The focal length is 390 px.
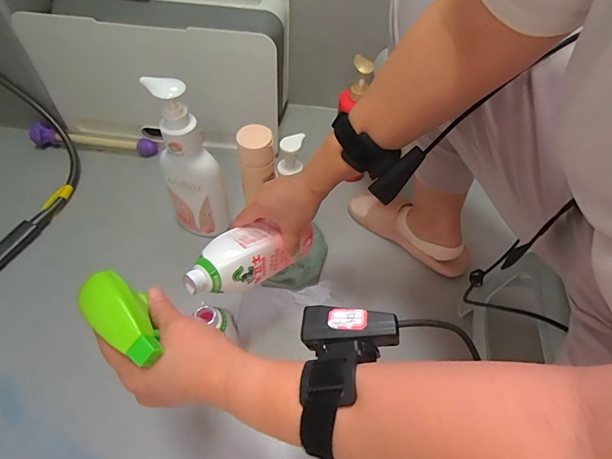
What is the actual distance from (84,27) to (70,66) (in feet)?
0.35

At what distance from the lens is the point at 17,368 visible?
1.967 ft

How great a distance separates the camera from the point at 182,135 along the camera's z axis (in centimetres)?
56.4

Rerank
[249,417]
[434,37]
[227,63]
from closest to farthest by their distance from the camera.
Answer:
[249,417] → [434,37] → [227,63]

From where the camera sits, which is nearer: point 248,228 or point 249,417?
point 249,417

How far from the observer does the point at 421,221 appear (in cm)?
66.7

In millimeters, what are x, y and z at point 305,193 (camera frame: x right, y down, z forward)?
(-1, -41, 447)

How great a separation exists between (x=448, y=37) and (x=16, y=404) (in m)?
0.72

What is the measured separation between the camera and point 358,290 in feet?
2.31

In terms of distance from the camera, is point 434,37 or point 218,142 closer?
point 434,37

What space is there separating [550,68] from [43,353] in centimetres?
78.3

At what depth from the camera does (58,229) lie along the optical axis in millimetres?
757

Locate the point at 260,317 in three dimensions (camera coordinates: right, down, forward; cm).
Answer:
(-7.8, 15.1, 67.2)

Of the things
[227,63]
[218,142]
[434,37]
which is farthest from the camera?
[218,142]

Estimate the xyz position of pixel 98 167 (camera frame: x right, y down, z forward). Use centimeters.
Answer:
(-45.6, -13.7, 85.6)

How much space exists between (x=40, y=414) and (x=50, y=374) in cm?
6.3

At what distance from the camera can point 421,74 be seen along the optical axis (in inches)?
13.85

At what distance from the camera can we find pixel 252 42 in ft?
2.25

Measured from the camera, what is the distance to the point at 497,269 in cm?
62.7

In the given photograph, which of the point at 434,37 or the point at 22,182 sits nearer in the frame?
the point at 434,37

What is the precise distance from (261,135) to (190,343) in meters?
0.38

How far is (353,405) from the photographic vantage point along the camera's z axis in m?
0.22

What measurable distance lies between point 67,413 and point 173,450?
16.6 centimetres
